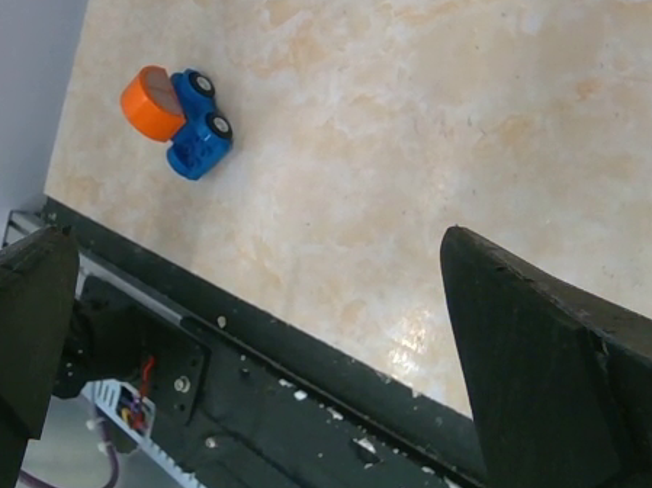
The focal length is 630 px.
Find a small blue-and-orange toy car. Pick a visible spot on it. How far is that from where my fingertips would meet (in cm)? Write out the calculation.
Where the fingertips would meet: pixel (253, 240), depth ≈ 14.9 cm
Small blue-and-orange toy car: pixel (169, 106), depth ≈ 53.4 cm
Ahead = object depth - fingertip depth = 53.4 - 14.9 = 38.5 cm
Right of the fingertips ≈ -8.2 cm
Down from the fingertips ≈ -6.1 cm
Distance = √(ahead² + right² + down²) = √(38.5² + (-8.2)² + (-6.1)²) = 39.8 cm
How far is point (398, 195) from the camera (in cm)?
43.5
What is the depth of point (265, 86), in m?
0.537
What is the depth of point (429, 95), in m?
0.430
